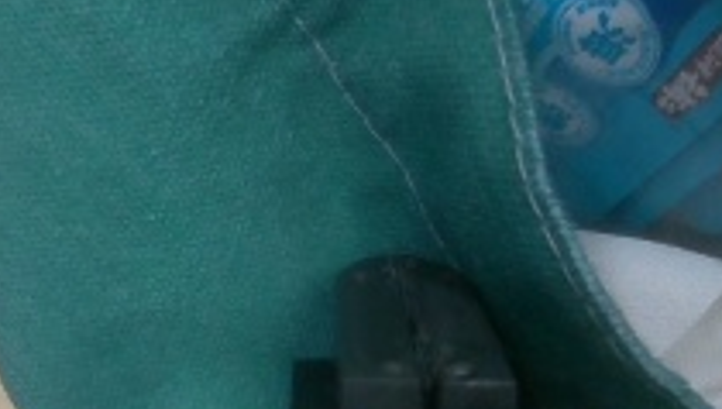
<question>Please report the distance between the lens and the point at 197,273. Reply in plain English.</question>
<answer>10.6 cm, roughly.</answer>
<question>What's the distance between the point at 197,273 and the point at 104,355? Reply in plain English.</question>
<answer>Around 1.7 cm.</answer>
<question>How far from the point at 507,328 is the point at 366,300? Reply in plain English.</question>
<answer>Estimated: 1.8 cm.</answer>
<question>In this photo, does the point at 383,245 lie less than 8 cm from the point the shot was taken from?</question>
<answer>no</answer>
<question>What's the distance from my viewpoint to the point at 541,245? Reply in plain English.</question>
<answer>That's 8.5 cm.</answer>
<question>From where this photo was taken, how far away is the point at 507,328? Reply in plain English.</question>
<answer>Roughly 9.3 cm from the viewpoint.</answer>
